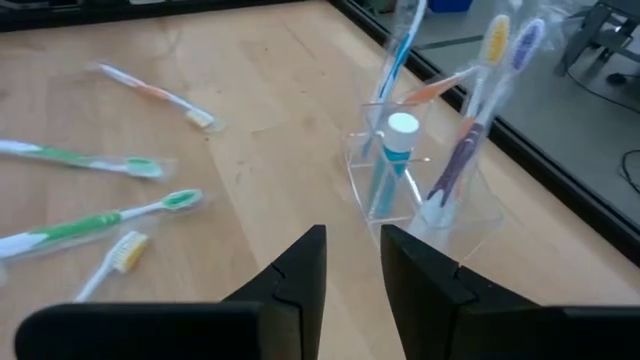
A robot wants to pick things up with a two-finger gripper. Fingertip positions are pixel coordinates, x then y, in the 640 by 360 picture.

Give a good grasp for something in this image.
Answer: [[368, 160], [416, 154]]

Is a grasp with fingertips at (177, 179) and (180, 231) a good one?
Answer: Yes

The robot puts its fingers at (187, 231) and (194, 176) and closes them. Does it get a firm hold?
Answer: Yes

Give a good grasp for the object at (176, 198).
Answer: [[177, 220], [179, 187]]

